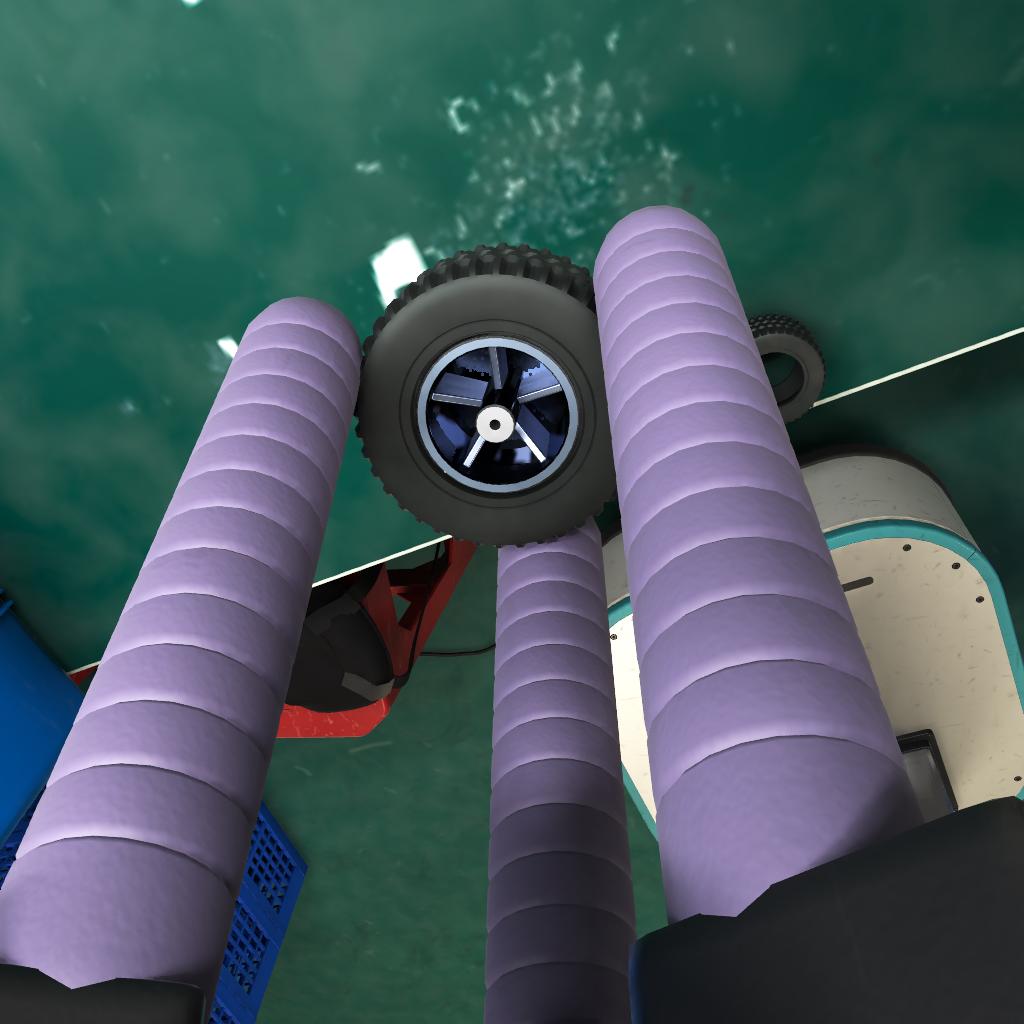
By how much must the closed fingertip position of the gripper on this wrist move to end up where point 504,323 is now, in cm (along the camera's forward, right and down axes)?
(-1.8, 0.0, -0.4)

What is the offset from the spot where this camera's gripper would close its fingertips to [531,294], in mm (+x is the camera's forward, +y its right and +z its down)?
(-20, 4, -7)

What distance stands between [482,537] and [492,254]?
0.130 ft

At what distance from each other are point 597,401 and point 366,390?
32 mm

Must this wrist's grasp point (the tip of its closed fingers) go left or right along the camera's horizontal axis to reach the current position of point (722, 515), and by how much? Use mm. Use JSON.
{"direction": "right", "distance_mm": 18}

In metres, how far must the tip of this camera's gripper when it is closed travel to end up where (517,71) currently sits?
0.241

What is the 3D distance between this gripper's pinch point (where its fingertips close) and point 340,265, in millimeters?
262

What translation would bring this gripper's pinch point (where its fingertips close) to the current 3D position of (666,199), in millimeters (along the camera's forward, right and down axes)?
(214, 60, -99)

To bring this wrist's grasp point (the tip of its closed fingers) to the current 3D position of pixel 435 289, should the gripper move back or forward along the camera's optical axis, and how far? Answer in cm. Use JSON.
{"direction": "back", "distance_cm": 1.9}

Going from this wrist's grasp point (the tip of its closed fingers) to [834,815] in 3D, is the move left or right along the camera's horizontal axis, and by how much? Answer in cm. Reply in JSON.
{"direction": "right", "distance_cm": 2.0}

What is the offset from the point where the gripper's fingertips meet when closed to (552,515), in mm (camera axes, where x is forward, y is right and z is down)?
(-8, 7, 22)

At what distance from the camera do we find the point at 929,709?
1085mm

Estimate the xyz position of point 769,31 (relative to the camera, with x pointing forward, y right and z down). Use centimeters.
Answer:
(32.1, 9.0, -16.8)

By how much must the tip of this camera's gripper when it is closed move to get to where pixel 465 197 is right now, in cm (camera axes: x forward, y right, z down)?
(22.1, -1.7, -10.2)

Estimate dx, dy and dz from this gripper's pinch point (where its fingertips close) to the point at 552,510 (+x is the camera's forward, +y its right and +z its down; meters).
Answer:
(-0.008, 0.007, 0.021)

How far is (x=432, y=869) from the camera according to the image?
1.722 meters

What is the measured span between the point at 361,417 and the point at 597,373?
0.109 feet

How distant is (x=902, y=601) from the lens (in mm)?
1014

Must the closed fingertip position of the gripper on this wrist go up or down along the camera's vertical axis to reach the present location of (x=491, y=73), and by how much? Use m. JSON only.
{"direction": "up", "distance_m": 0.139}

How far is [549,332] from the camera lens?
4.77 inches
